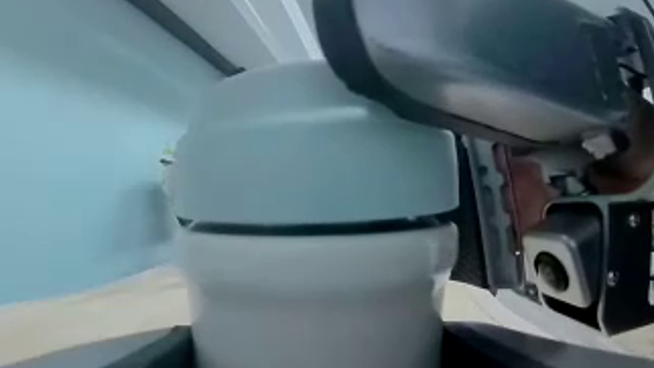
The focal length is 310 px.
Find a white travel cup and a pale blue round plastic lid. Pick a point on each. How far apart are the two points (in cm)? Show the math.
White travel cup: at (315, 204), depth ≈ 5.6 cm
Pale blue round plastic lid: at (279, 145), depth ≈ 5.6 cm
Difference in the image plane ≈ 1.3 cm
Depth difference = 5.6 - 5.6 = 0.0 cm
Total distance = sqrt(difference in the image plane^2 + depth difference^2) = sqrt(1.3^2 + 0.0^2) = 1.3 cm
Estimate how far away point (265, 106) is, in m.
0.057
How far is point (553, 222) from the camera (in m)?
0.110
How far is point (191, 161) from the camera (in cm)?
6.5
